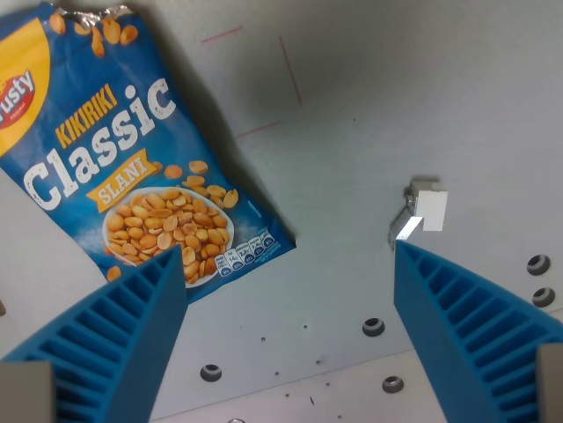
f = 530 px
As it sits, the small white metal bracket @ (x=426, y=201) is 23 millimetres tall.
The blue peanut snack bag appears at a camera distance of 337 millimetres.
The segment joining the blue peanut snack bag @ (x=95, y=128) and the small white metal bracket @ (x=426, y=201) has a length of 227 millimetres.
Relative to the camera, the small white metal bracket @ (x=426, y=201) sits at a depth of 375 millimetres.
